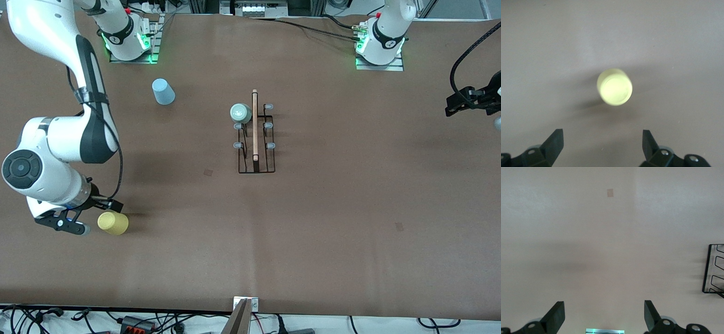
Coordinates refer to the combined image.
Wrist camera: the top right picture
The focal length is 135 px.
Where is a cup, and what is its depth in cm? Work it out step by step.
Pixel: (615, 87)
Edges: (599, 94), (629, 79)
Size in pixels = √((629 − 599)² + (94 − 79)²) = 34 px
Actual size ≈ 6.0 cm
Distance from the camera = focal length × actual size ÷ size in pixels = 135 × 6.0 ÷ 34 = 23.8 cm
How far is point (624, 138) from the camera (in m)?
0.34
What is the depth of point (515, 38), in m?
0.29
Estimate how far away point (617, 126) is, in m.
0.33
